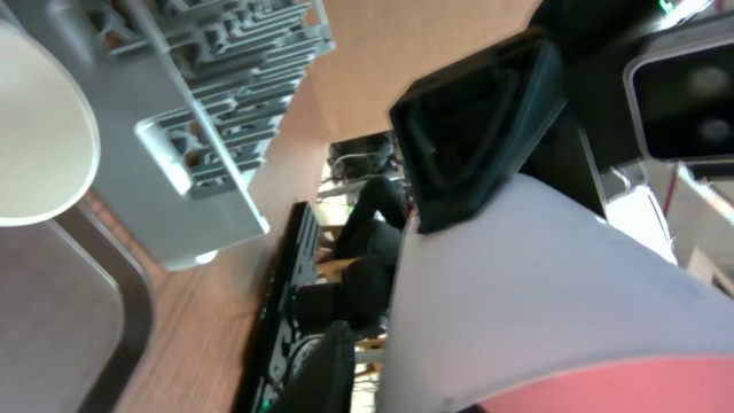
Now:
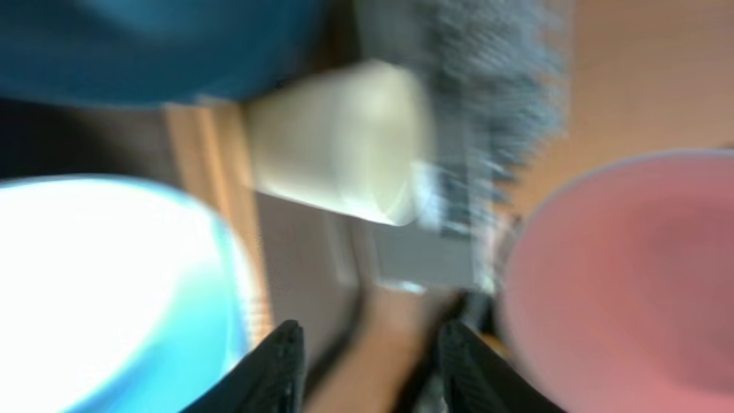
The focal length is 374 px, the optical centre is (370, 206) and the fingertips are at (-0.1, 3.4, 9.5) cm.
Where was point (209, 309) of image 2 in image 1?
out of view
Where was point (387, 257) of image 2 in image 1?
[145, 236]
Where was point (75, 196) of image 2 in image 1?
out of view
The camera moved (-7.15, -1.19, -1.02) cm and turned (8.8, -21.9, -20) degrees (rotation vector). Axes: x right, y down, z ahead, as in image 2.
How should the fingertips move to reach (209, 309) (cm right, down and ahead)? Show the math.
In image 1: out of view, so can't triangulate
Estimated depth ≈ 16.1 cm
Right of the camera = (x − centre x) × depth / focal length = (209 − 370) × 16.1 / 374 = -6.9 cm
Down from the camera = (y − centre y) × depth / focal length = (309 − 206) × 16.1 / 374 = 4.4 cm
From the fingertips = (right, down, depth) − fingertips = (-6.9, 4.4, 16.1) − (-0.1, 3.4, 9.5) = (-6.8, 1.0, 6.6) cm
Would closing now pinch that exact spot? no
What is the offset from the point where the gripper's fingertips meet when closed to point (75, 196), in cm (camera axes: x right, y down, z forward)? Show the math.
In image 1: out of view, so can't triangulate
Estimated depth ≈ 11.5 cm
Right of the camera = (x − centre x) × depth / focal length = (75 − 370) × 11.5 / 374 = -9.1 cm
Down from the camera = (y − centre y) × depth / focal length = (196 − 206) × 11.5 / 374 = -0.3 cm
From the fingertips = (right, down, depth) − fingertips = (-9.1, -0.3, 11.5) − (-0.1, 3.4, 9.5) = (-9.0, -3.7, 2.0) cm
Would closing now pinch that exact spot? no
